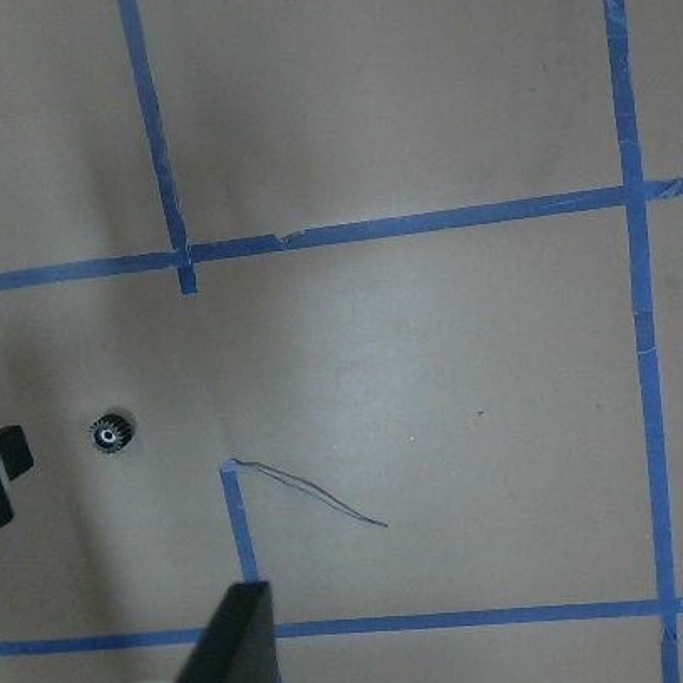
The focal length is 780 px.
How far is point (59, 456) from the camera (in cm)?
47.1
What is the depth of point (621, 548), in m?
0.448
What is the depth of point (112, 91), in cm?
41.3
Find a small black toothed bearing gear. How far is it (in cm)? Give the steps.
Position in the image: (111, 432)
Edge pixels: (96, 447), (124, 419)
Size in the image = sqrt((124 - 96)^2 + (447 - 419)^2) = 40 px
True size: about 2.4 cm
Depth = focal length * true size / size in the image = 780 * 2.4 / 40 = 46.8 cm
